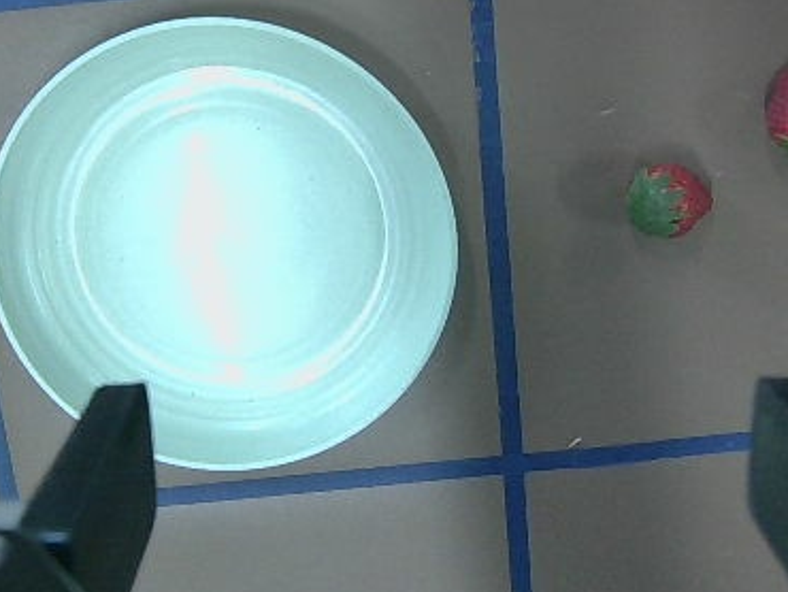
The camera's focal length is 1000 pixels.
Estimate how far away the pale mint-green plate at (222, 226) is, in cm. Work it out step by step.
Physical size ~ 19.8 cm
Edges: (8, 134), (433, 347)
Size in the image = sqrt((433 - 8)**2 + (347 - 134)**2) = 475 px
Depth = focal length * physical size / size in the image = 1000 * 19.8 / 475 = 41.7 cm
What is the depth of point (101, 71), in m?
0.41
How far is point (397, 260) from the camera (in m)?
0.43
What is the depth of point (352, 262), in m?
0.44
